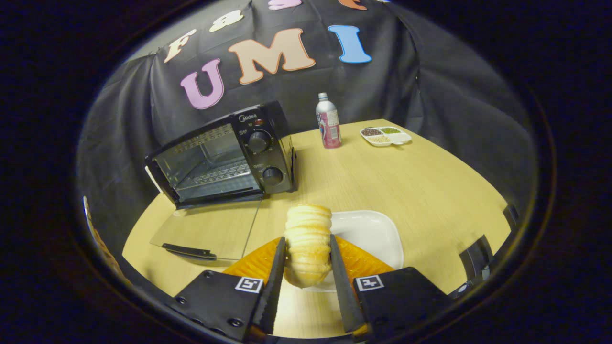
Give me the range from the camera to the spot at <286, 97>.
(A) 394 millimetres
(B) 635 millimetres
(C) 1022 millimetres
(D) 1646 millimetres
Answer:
(B)
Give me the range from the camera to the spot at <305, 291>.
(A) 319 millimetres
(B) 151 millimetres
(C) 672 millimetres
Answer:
(B)
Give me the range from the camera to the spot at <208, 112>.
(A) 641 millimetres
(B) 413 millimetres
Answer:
(A)
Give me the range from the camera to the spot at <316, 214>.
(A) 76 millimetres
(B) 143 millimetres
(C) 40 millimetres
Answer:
(B)
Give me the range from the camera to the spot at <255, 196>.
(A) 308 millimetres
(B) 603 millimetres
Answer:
(A)
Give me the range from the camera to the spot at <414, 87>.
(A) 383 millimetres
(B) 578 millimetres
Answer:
(B)
